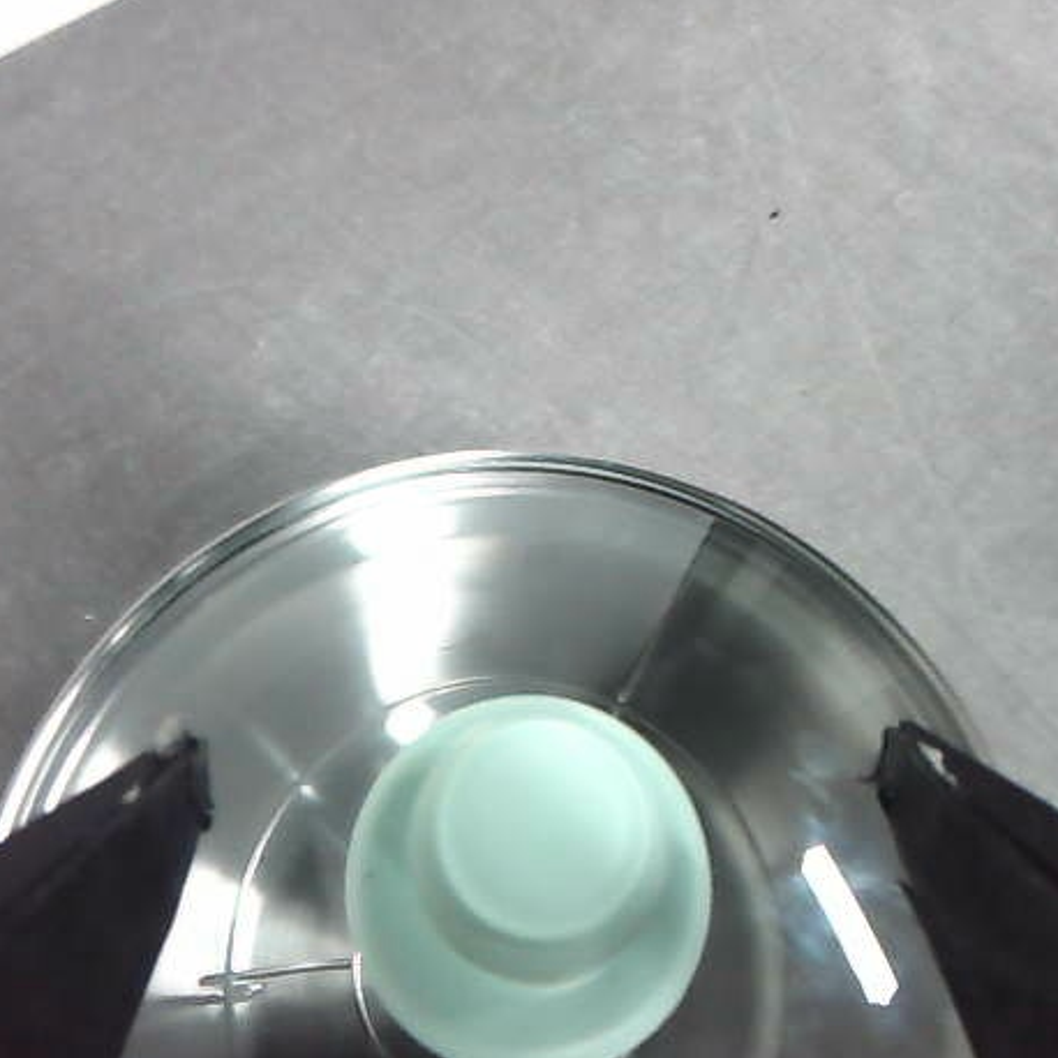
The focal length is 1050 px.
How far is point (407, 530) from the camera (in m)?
0.20
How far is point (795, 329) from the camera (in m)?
0.40
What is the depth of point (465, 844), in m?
0.12
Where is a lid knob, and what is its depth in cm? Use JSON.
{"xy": [530, 881], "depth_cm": 12.4}
